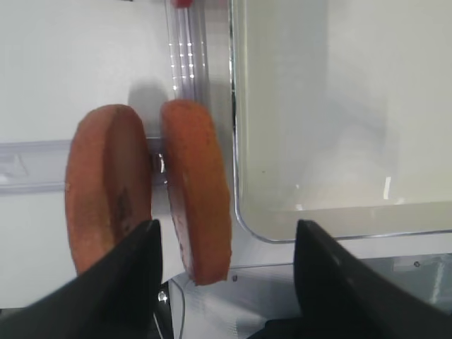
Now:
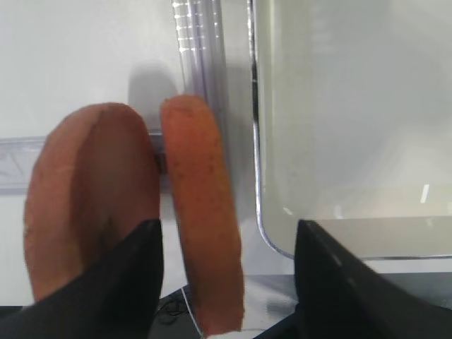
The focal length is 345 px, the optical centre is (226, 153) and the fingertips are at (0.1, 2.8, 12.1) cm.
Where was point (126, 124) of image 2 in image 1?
[133, 122]
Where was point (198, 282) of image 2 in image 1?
[197, 227]
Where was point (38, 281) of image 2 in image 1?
[77, 227]
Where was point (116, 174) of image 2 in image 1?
[127, 158]
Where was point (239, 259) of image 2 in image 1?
[228, 212]
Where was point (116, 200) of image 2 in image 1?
[128, 177]
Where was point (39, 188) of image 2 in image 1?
[77, 156]
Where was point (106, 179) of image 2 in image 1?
[122, 158]
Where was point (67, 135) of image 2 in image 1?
[95, 121]
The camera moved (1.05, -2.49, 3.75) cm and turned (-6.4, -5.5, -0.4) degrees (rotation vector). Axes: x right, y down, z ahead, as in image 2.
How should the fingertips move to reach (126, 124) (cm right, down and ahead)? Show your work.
Match in image 1: (133, 122)
Lens distortion: small
Without the rotation = (133, 122) rotated by (6.4, 5.5, 0.4) degrees = (167, 83)
Parallax in x = 167 - 126 = 41 px
Pixels from centre = 167 - 226 = -59 px
Depth = (focal length * move right - pixels from centre * move ahead) / parallax = (345 * 1.05 - (-59) * 3.75) / 41 = (362.25 - (-221.25)) / 41 = 583.5 / 41 = 14.2 cm
Right of the camera = (x - centre x) * depth / focal length = (126 - 226) * 14.2 / 345 = -4.1 cm
Down from the camera = (y - centre y) * depth / focal length = (124 - 153) * 14.2 / 345 = -1.2 cm
From the fingertips = (right, down, depth) - fingertips = (-4.1, -1.2, 14.2) - (0.1, 2.8, 12.1) = (-4.2, -4.0, 2.1) cm
Between the fingers? no
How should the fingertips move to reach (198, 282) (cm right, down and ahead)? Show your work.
Match in image 1: (197, 227)
Lens distortion: small
Without the rotation = (197, 227) rotated by (6.4, 5.5, 0.4) degrees = (230, 187)
Parallax in y = 187 - 282 = -95 px
Pixels from centre = 187 - 153 = 34 px
Depth = (focal length * move down - pixels from centre * move ahead) / parallax = (345 * (-2.49) - 34 * 3.75) / (-95) = (-859.05 - 127.5) / (-95) = -986.55 / (-95) = 10.4 cm
Right of the camera = (x - centre x) * depth / focal length = (198 - 226) * 10.4 / 345 = -0.8 cm
Down from the camera = (y - centre y) * depth / focal length = (282 - 153) * 10.4 / 345 = 3.9 cm
From the fingertips = (right, down, depth) - fingertips = (-0.8, 3.9, 10.4) - (0.1, 2.8, 12.1) = (-0.9, 1.1, -1.7) cm
Between the fingers? yes
